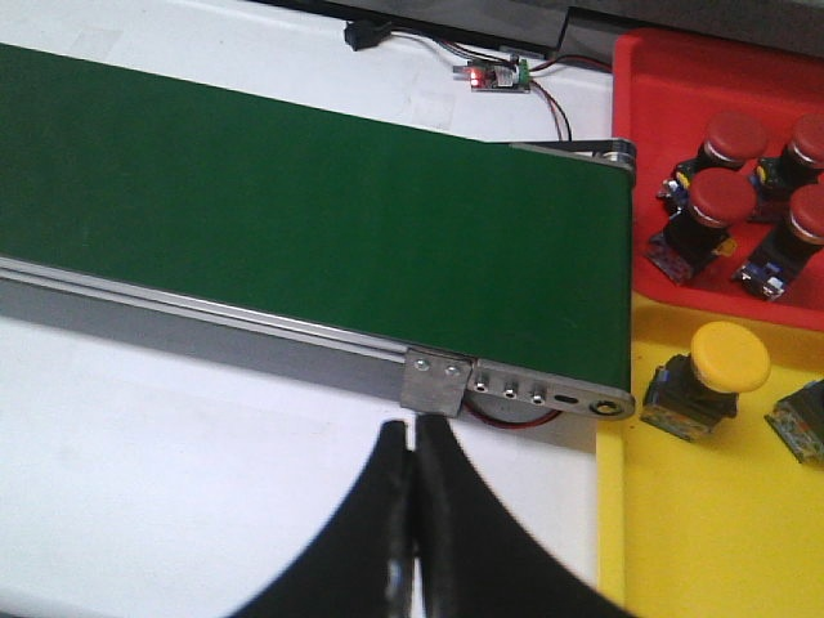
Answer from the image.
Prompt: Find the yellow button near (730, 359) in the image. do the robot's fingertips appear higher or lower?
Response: lower

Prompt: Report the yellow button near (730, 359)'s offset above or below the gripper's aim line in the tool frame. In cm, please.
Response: down 6.7

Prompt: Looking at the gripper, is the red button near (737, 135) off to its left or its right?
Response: right

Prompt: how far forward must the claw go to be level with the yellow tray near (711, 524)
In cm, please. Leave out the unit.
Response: 17.9

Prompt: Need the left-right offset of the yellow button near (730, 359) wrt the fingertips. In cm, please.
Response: right 15.1

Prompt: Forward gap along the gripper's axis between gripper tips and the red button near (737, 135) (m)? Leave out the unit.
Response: 0.305

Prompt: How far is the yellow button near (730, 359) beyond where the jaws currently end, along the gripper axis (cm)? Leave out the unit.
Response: 18.1

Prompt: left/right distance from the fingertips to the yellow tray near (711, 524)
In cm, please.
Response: right 15.7

